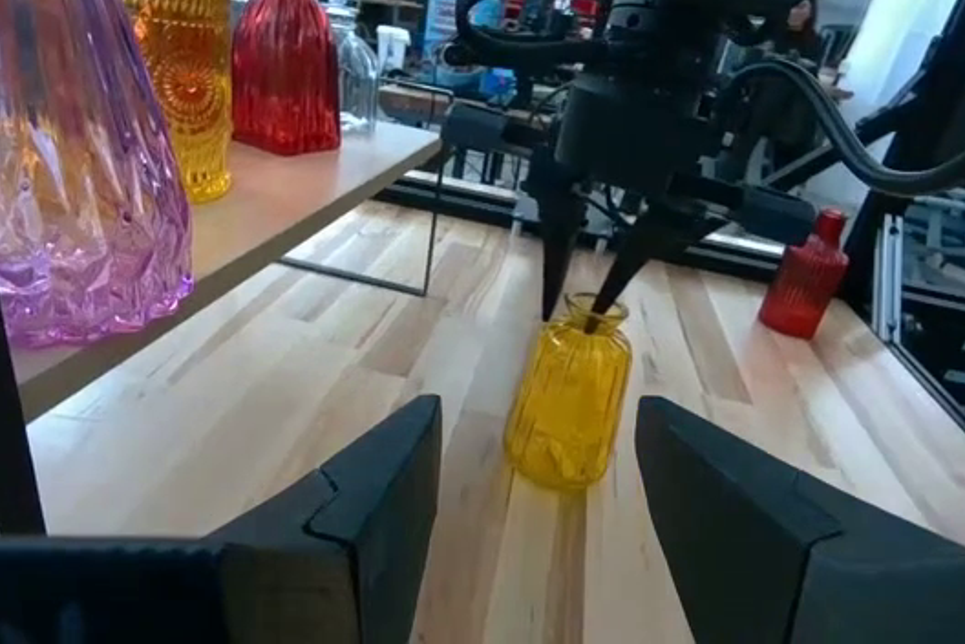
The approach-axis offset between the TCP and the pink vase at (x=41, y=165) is 4.3 centimeters.
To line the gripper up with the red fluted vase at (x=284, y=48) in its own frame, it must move 8.6 centimeters up.
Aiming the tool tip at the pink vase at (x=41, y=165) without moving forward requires 11.6 centimeters to the left and 4.2 centimeters up.
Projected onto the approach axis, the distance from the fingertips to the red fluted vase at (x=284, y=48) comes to 27.0 centimeters.
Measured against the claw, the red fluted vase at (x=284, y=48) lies left.
